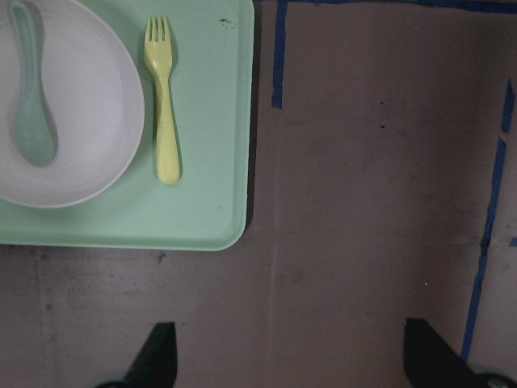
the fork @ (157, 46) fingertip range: 0.292 meters.
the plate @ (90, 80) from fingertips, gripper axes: 0.176 meters left / 0.149 meters up / 0.214 meters forward.
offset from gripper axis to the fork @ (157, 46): 0.109 meters left / 0.178 meters up.
